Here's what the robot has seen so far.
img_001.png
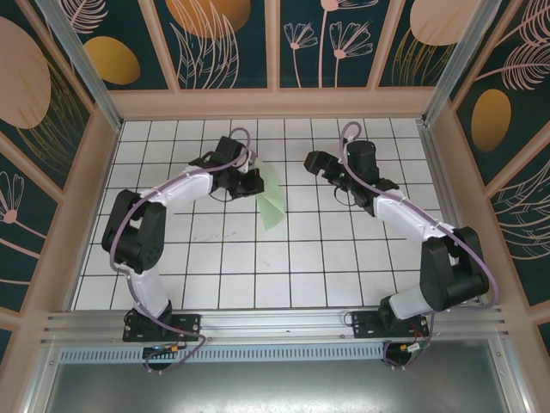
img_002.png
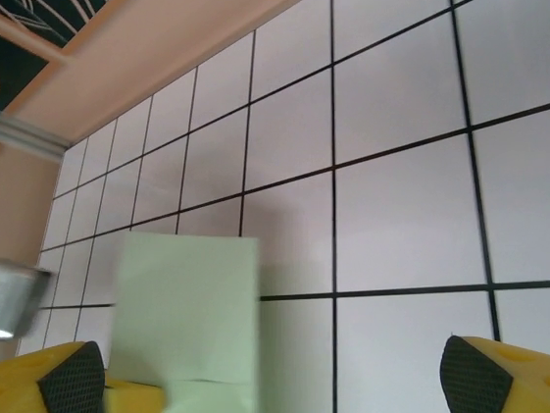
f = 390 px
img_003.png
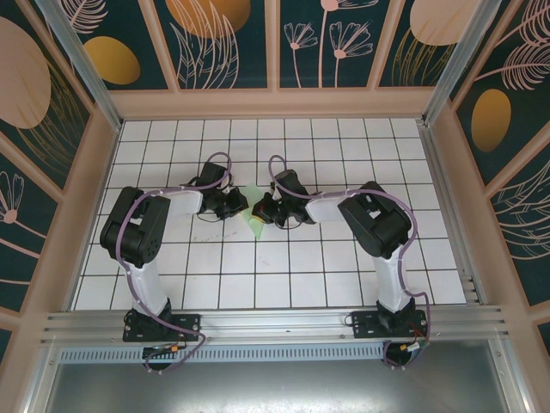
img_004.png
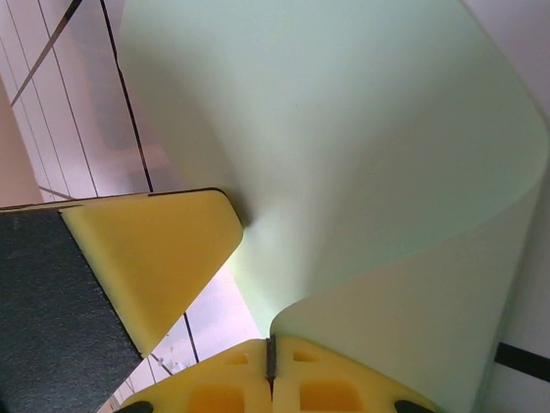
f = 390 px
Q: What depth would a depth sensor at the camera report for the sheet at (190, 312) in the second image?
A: approx. 26.1 cm
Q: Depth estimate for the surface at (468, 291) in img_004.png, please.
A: approx. 6.1 cm
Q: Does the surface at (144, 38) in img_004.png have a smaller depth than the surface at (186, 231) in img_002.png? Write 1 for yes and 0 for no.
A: 1
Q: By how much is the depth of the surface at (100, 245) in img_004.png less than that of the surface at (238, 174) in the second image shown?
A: 30.6 cm
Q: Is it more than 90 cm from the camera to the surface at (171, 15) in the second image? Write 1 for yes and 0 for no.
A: 0
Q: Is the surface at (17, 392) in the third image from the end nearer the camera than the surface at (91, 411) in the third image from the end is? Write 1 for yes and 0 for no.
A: 1
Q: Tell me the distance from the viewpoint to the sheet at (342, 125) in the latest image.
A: approx. 7.1 cm
